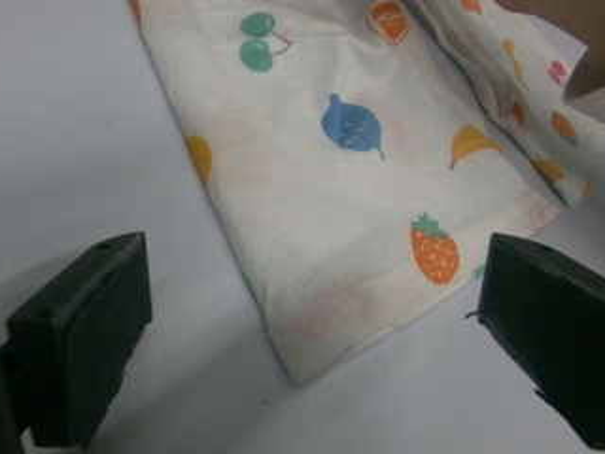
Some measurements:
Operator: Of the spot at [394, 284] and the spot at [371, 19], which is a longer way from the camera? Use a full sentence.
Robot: Of the spot at [394, 284] and the spot at [371, 19], the more distant from the viewpoint is the spot at [371, 19].
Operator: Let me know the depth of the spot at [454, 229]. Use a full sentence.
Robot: From the viewpoint of this photo, the spot at [454, 229] is 0.173 m away.
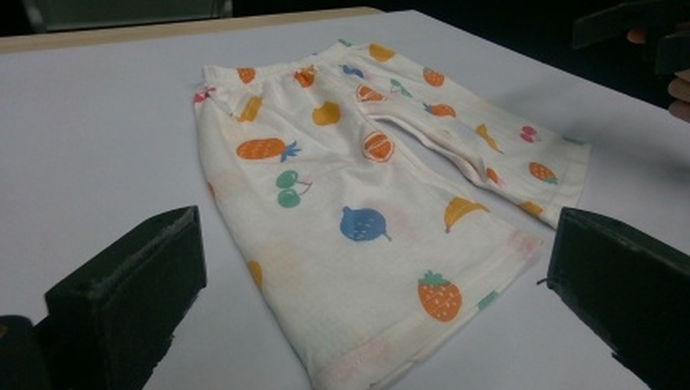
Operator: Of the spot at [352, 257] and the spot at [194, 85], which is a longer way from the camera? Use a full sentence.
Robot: Of the spot at [352, 257] and the spot at [194, 85], the more distant from the viewpoint is the spot at [194, 85].
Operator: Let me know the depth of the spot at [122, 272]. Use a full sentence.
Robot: From the viewpoint of this photo, the spot at [122, 272] is 0.061 m away.
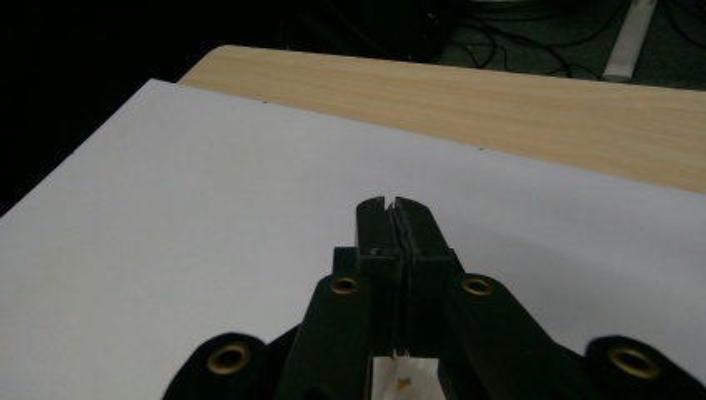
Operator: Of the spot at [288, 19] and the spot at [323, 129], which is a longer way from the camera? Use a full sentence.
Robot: Of the spot at [288, 19] and the spot at [323, 129], the more distant from the viewpoint is the spot at [288, 19].
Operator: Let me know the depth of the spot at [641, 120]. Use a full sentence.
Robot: From the viewpoint of this photo, the spot at [641, 120] is 0.230 m away.
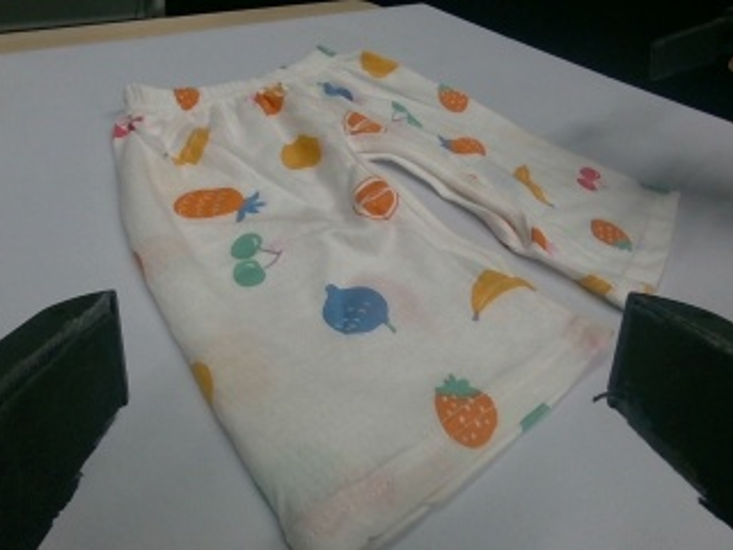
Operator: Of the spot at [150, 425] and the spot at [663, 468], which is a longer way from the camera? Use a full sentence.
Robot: Of the spot at [150, 425] and the spot at [663, 468], the more distant from the viewpoint is the spot at [663, 468].
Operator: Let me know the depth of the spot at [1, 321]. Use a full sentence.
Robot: From the viewpoint of this photo, the spot at [1, 321] is 0.170 m away.
